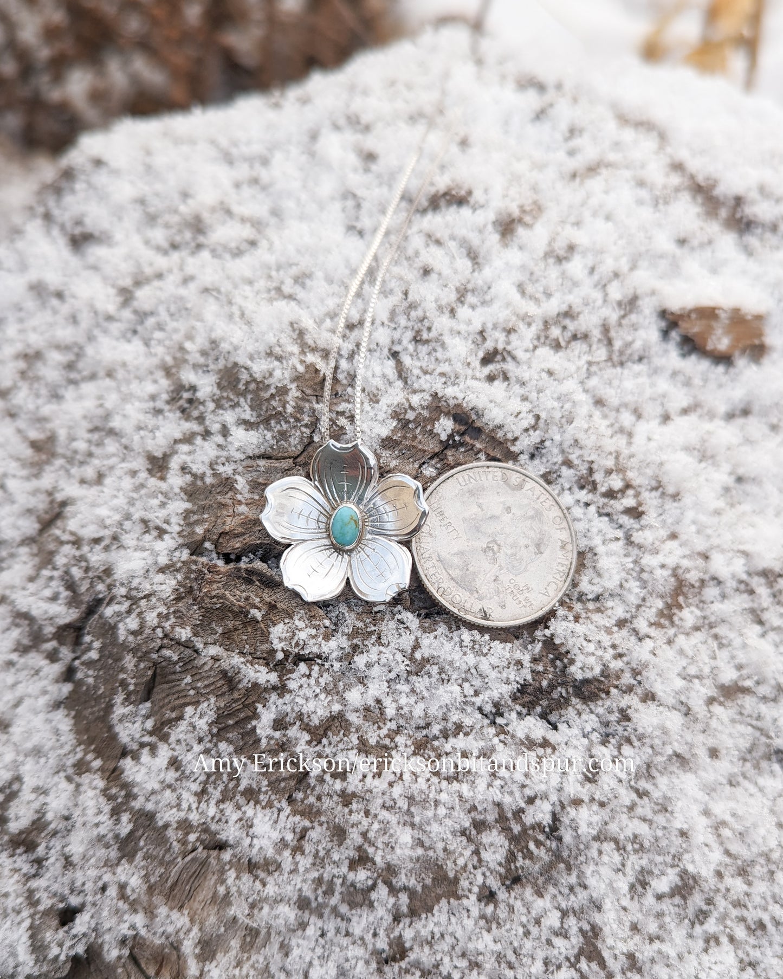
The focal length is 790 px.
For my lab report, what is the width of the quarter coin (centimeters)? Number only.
2.4
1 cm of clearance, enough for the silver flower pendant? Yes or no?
No
